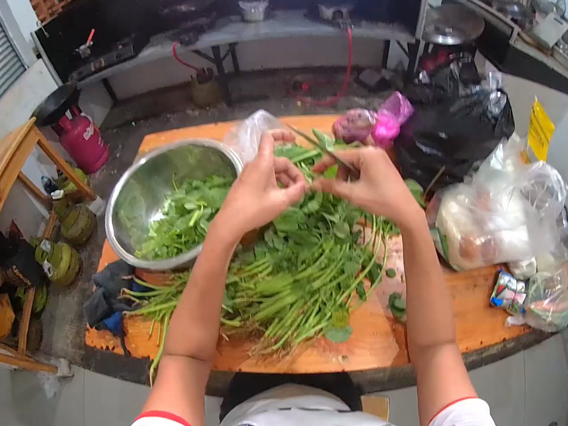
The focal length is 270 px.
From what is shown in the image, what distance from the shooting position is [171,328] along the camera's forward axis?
0.300 metres

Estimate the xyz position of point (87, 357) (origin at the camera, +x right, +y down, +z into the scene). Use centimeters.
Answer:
(-101.1, 72.4, 94.1)

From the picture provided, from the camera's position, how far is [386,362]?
35.5 cm

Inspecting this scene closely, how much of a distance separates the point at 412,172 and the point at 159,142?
64.1 cm

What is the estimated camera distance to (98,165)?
1.649 metres

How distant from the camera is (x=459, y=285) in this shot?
16.29 inches

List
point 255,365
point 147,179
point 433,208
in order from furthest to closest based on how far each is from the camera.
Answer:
point 147,179
point 433,208
point 255,365

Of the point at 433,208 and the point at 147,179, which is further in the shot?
the point at 147,179

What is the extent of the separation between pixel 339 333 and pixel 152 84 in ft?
7.701

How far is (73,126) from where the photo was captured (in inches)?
54.49

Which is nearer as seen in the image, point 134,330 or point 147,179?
point 134,330

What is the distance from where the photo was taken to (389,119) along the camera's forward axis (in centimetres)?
51.2

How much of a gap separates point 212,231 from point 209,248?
0.019 metres

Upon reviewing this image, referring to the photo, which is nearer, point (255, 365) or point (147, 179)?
point (255, 365)

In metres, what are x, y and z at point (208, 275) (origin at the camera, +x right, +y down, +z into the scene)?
(-0.086, 0.070, 0.288)

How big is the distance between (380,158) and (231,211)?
18.0 cm

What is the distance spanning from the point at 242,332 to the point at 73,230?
141.2 cm

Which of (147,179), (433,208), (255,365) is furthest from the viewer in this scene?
(147,179)

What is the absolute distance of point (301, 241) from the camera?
419mm

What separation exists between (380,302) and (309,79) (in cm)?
185.3

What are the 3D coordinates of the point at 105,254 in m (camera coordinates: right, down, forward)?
(-0.385, 0.083, 0.480)

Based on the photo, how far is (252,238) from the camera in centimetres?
49.8

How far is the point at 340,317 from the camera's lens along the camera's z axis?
38.9 centimetres
